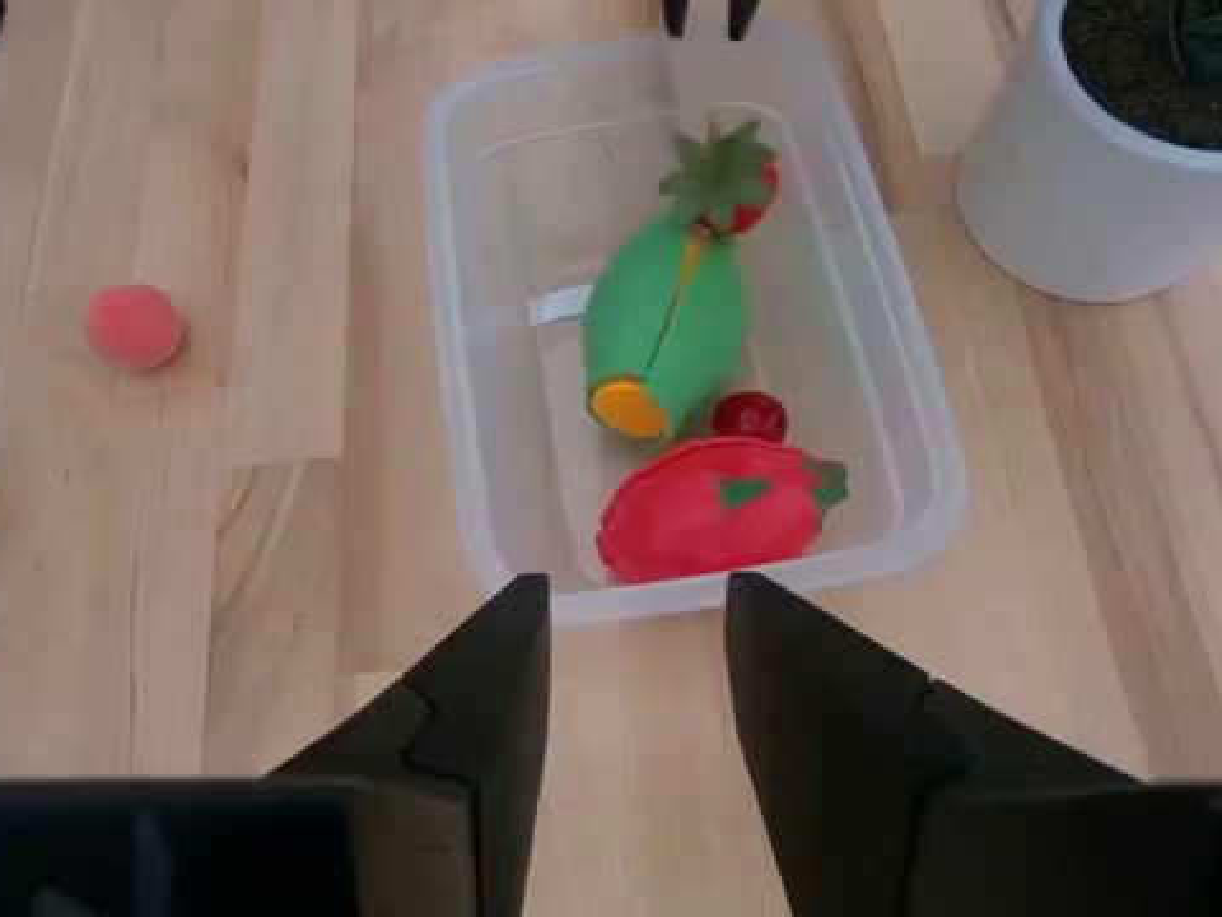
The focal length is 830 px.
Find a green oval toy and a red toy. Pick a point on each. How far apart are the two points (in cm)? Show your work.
Green oval toy: at (665, 314), depth ≈ 25.7 cm
Red toy: at (716, 510), depth ≈ 23.3 cm
Offset across the image ≈ 6.1 cm
Depth offset = 25.7 - 23.3 = 2.4 cm
Distance = sqrt(offset across the image^2 + depth offset^2) = sqrt(6.1^2 + 2.4^2) = 6.6 cm
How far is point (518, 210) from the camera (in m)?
0.29
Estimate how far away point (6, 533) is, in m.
0.30
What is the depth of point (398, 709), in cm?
6.8
